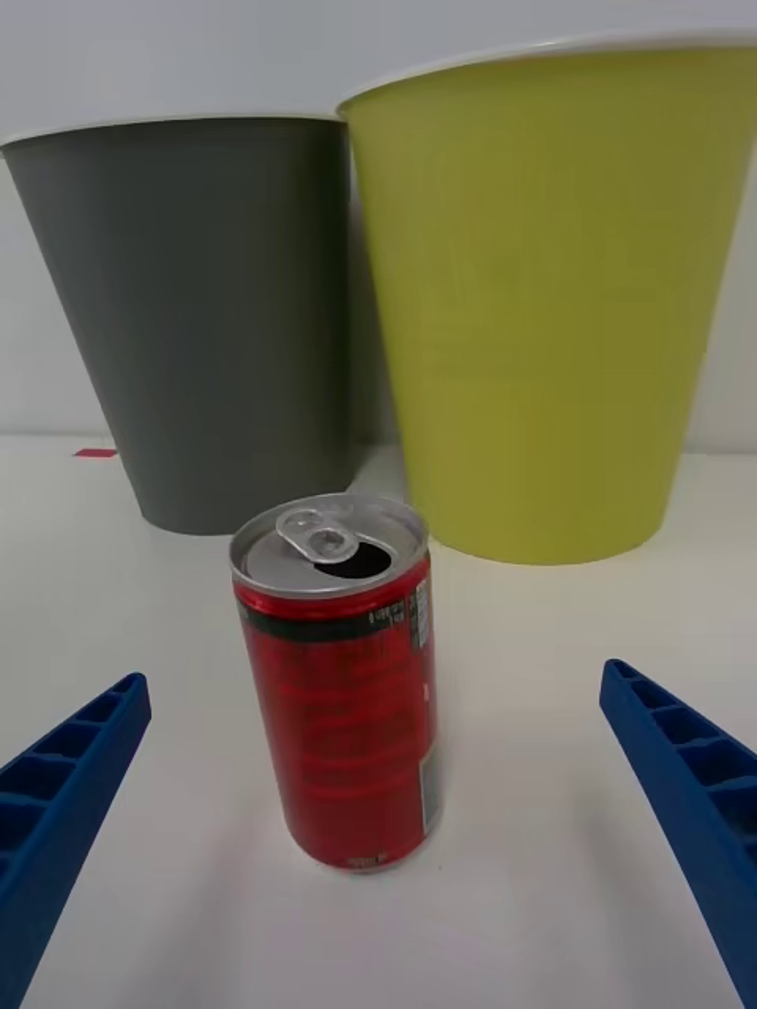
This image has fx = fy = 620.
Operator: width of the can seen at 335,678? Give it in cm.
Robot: 4.7
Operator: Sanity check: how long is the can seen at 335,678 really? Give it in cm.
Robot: 11.1
